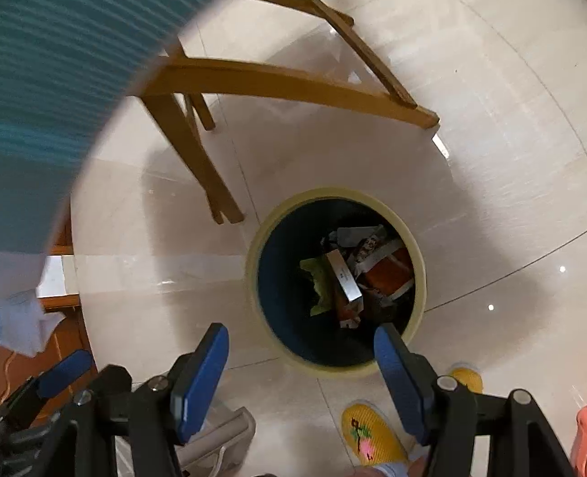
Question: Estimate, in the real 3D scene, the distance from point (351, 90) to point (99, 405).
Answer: 39.0cm

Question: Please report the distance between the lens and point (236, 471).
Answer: 71.7cm

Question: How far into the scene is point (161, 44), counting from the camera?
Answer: 7.3cm

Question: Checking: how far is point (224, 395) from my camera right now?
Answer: 73.6cm

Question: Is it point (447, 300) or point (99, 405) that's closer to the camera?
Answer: point (99, 405)

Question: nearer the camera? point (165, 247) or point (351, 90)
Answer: point (351, 90)

